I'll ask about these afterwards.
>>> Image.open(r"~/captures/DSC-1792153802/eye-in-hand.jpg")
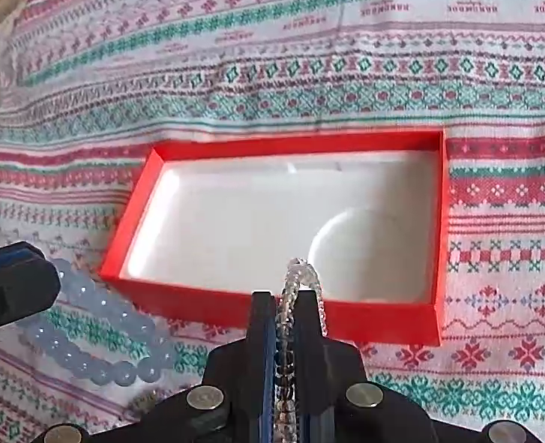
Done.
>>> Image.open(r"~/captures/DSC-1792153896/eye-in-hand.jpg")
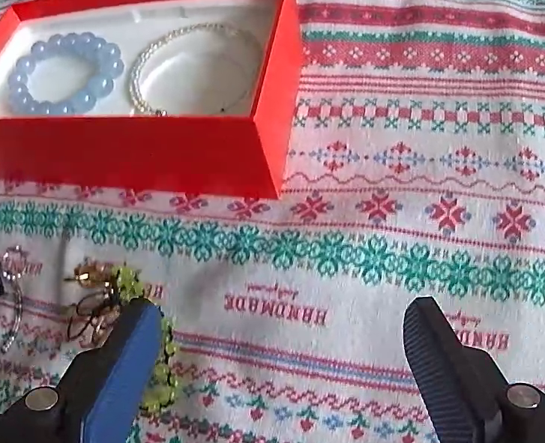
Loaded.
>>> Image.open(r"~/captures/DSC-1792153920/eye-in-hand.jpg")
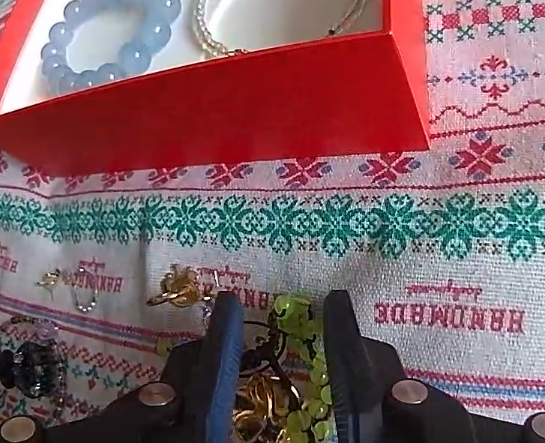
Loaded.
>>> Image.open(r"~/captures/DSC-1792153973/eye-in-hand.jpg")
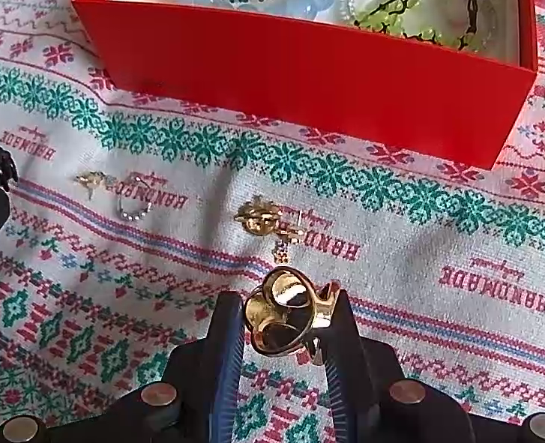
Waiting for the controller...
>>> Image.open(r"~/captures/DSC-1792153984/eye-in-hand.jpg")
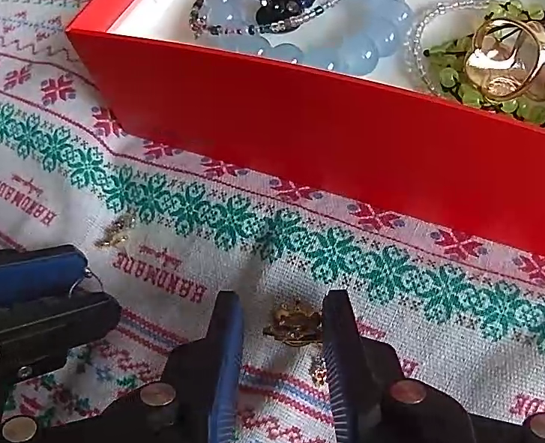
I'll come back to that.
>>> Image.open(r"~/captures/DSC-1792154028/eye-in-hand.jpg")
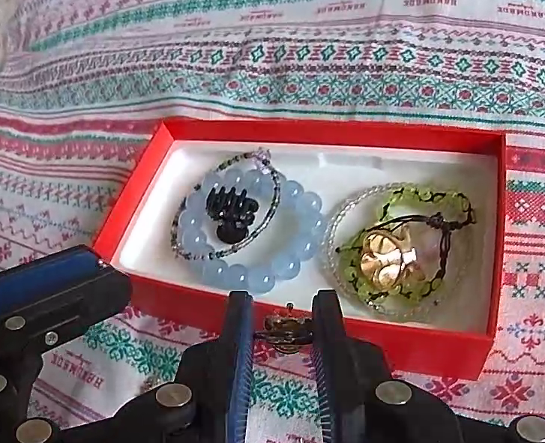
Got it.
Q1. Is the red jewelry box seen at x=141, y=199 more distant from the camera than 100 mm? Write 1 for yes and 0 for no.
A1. 1

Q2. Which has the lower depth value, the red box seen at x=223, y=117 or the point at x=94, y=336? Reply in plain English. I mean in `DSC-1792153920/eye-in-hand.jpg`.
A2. The red box seen at x=223, y=117 is closer to the camera.

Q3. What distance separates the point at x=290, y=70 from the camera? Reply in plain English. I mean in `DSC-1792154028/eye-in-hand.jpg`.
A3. 303 mm or so.

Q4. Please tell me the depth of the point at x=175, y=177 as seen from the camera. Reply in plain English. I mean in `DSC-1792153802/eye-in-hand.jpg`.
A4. The camera is 295 mm from the point at x=175, y=177.

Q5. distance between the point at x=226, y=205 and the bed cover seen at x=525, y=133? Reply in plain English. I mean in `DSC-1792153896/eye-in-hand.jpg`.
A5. 145 mm

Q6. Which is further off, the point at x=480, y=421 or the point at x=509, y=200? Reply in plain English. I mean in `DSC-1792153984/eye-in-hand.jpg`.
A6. My answer is the point at x=509, y=200.

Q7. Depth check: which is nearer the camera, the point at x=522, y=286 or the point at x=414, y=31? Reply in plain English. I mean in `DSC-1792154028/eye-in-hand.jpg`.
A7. the point at x=522, y=286

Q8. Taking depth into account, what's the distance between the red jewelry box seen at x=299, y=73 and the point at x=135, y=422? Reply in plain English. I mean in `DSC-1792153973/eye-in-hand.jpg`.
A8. It comes to 132 mm.

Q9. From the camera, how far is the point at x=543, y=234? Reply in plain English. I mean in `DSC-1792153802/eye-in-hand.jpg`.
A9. I'd estimate 222 mm.

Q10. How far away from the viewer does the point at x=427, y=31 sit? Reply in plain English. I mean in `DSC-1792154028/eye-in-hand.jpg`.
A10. Roughly 293 mm.

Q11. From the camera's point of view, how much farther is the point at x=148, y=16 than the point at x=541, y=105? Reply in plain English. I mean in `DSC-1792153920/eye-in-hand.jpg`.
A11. 31 mm, approximately.

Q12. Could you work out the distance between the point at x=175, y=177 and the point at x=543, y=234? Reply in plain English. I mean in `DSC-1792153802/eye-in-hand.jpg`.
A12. Around 227 mm.

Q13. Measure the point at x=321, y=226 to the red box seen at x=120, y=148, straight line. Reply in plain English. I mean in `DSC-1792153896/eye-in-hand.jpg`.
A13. Around 92 mm, point to point.

